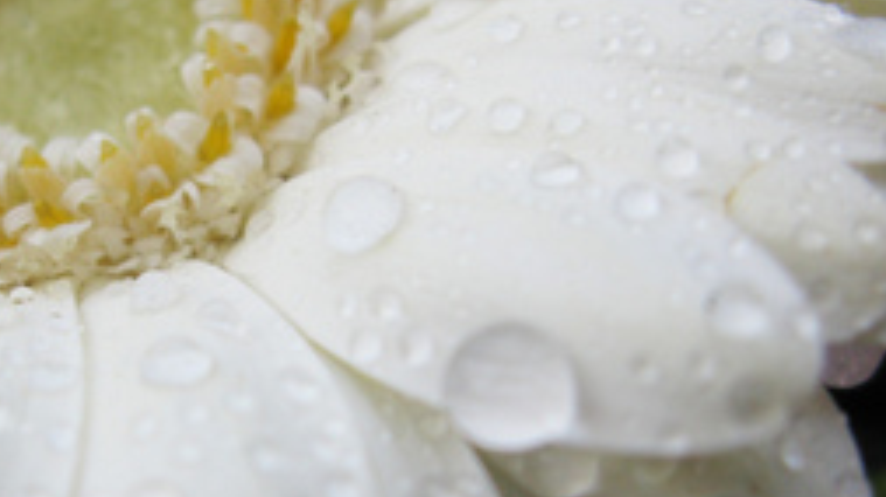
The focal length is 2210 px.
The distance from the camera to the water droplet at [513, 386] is 86 mm.
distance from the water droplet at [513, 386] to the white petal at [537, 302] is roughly 4 mm
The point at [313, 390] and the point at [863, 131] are 25 mm apart.
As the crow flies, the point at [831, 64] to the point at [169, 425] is 31 mm.
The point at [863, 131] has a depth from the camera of 90 mm.
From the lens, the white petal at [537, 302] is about 87 mm away.
